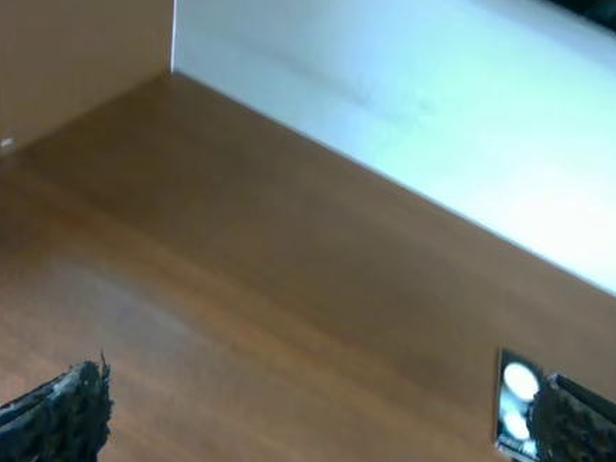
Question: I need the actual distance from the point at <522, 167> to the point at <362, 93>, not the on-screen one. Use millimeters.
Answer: 323 millimeters

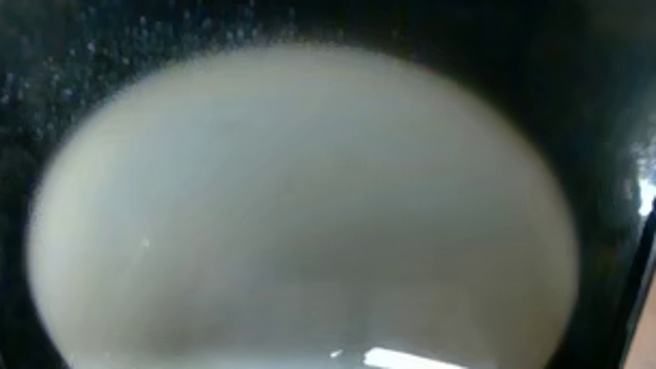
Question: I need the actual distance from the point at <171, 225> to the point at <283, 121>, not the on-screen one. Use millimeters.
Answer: 17 millimeters

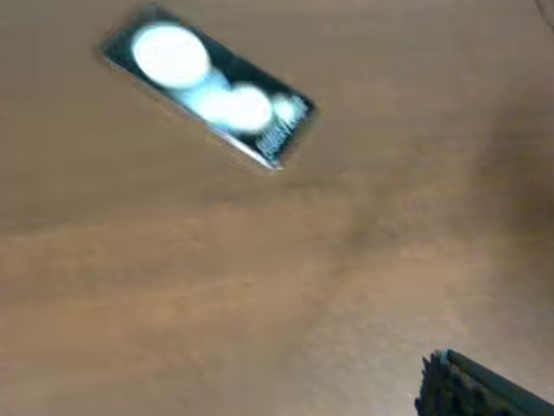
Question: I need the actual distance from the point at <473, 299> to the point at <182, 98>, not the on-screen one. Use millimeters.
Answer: 249 millimeters

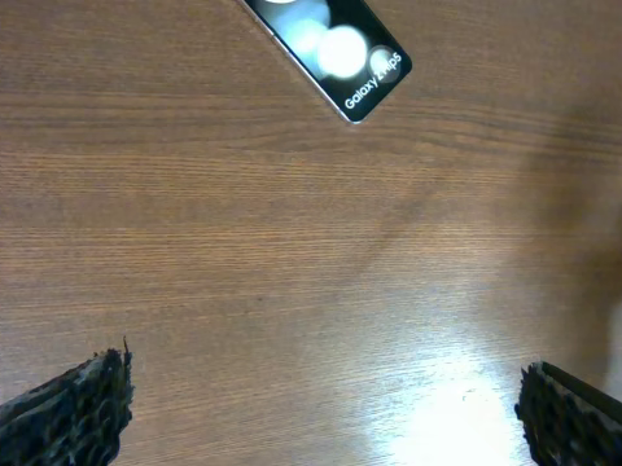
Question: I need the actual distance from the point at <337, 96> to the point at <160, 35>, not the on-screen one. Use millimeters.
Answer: 121 millimeters

